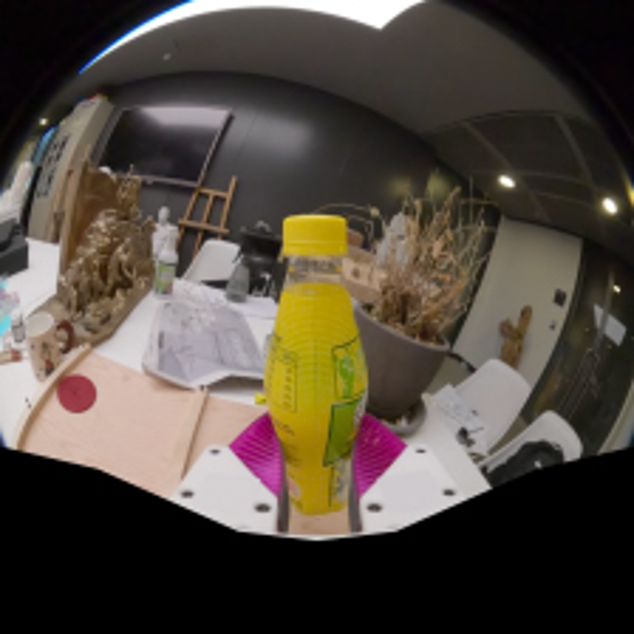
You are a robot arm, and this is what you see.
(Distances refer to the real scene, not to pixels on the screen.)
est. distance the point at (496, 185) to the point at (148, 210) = 425 centimeters
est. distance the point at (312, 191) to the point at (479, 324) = 318 centimeters
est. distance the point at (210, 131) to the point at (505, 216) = 442 centimeters
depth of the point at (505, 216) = 301 centimeters
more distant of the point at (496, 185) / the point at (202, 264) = The point at (496, 185)
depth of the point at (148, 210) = 190 centimeters
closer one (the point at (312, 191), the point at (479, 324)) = The point at (312, 191)
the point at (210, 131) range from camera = 169 centimeters
